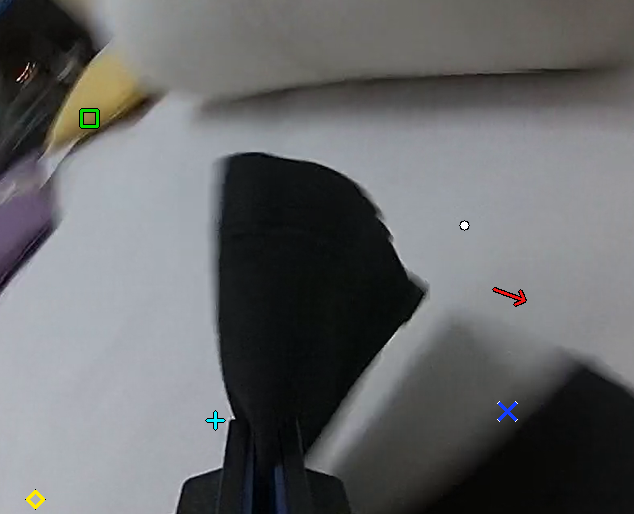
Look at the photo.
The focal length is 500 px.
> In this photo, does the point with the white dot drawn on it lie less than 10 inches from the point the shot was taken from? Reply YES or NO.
NO.
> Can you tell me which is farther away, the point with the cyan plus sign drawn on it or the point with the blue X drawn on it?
The point with the cyan plus sign drawn on it, it's more distant.
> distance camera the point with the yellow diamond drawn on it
Roughly 17.0 inches from the viewpoint.
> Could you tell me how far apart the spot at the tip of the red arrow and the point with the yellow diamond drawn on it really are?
I'd say 20.4 inches.
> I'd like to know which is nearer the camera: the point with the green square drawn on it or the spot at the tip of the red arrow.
The spot at the tip of the red arrow is nearer the lens.
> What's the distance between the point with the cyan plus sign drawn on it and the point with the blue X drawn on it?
It's about 9.1 inches.
